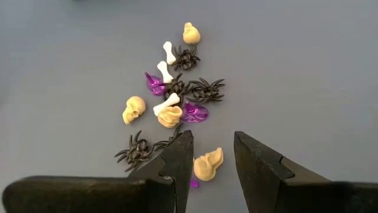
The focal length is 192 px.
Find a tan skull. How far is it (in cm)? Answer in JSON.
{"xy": [208, 166], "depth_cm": 12.4}
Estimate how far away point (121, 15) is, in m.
0.233
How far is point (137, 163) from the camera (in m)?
0.149
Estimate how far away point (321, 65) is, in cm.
14.5
